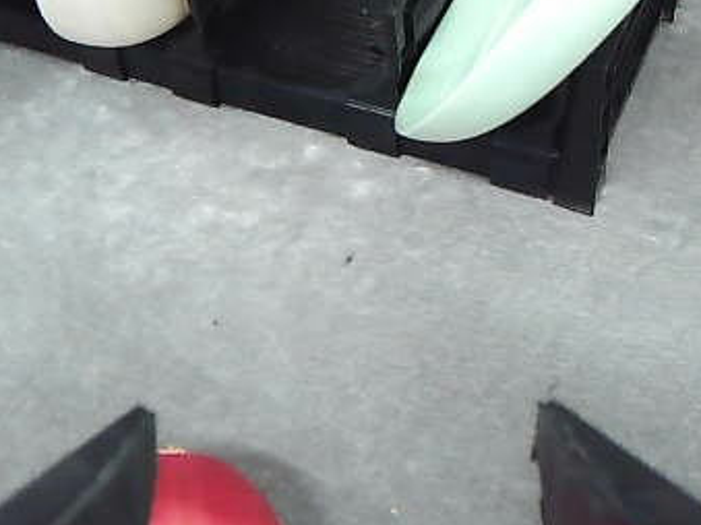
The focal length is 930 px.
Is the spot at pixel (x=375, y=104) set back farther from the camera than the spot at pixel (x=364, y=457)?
yes

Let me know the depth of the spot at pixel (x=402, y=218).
36.3 cm

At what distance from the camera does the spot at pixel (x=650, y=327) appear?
32.3 cm

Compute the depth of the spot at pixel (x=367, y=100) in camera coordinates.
36.9 cm

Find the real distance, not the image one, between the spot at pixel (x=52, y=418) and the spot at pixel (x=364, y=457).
11.4 cm

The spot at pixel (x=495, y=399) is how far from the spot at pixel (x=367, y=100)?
12.9 cm

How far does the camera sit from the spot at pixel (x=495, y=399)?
31.8 cm

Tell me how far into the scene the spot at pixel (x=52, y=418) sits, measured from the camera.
33.9 cm

